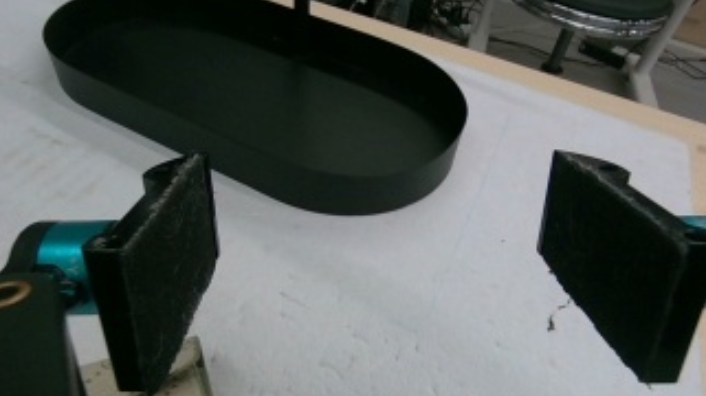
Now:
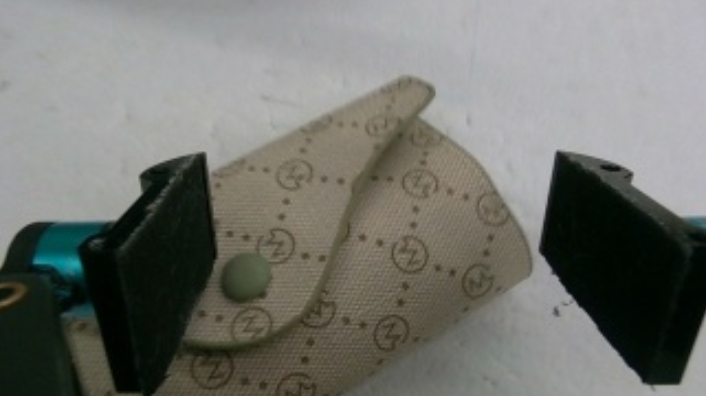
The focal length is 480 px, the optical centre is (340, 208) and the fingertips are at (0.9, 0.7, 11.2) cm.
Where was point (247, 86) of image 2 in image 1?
[273, 283]
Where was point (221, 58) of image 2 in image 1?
[264, 259]
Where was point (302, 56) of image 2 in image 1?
[317, 272]
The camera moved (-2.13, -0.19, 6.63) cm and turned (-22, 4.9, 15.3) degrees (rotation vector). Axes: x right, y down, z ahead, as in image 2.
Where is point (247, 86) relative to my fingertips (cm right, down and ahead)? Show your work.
Match in image 1: (273, 283)
Lens distortion: small
Corrected for the turn = (273, 283) rotated by (22, -4.9, -15.3) degrees = (228, 119)
Parallax in y = 119 - 86 = 33 px
Pixels from centre = 119 - 208 = -89 px
Depth = (focal length * move down - pixels from centre * move ahead) / parallax = (480 * (-0.19) - (-89) * 6.63) / 33 = (-91.2 - (-590.07)) / 33 = 498.87 / 33 = 15.1 cm
Right of the camera = (x - centre x) * depth / focal length = (247 - 340) * 15.1 / 480 = -2.9 cm
Down from the camera = (y - centre y) * depth / focal length = (86 - 208) * 15.1 / 480 = -3.8 cm
Offset = (right, down, depth) - fingertips = (-2.9, -3.8, 15.1) - (0.9, 0.7, 11.2) = (-3.8, -4.5, 3.9) cm
Between the fingers? no
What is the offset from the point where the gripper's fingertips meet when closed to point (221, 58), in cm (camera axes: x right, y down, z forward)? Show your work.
Match in image 1: (264, 259)
Lens distortion: small
Corrected for the turn = (264, 259) rotated by (22, -4.9, -15.3) degrees = (210, 98)
Parallax in y = 98 - 58 = 40 px
Pixels from centre = 98 - 208 = -110 px
Depth = (focal length * move down - pixels from centre * move ahead) / parallax = (480 * (-0.19) - (-110) * 6.63) / 40 = (-91.2 - (-729.3)) / 40 = 638.1 / 40 = 16.0 cm
Right of the camera = (x - centre x) * depth / focal length = (221 - 340) * 16.0 / 480 = -4.0 cm
Down from the camera = (y - centre y) * depth / focal length = (58 - 208) * 16.0 / 480 = -5.0 cm
Offset = (right, down, depth) - fingertips = (-4.0, -5.0, 16.0) - (0.9, 0.7, 11.2) = (-4.9, -5.7, 4.8) cm
Between the fingers? no
